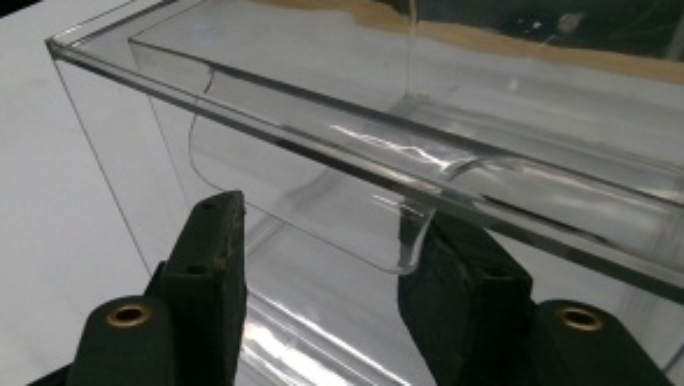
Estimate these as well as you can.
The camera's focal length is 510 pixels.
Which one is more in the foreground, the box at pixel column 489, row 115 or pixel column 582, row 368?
pixel column 582, row 368
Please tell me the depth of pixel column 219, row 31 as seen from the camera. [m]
0.165
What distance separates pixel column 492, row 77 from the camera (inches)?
10.7
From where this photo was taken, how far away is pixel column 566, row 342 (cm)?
6.7
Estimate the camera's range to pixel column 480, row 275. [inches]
2.9
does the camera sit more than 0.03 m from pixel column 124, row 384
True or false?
true
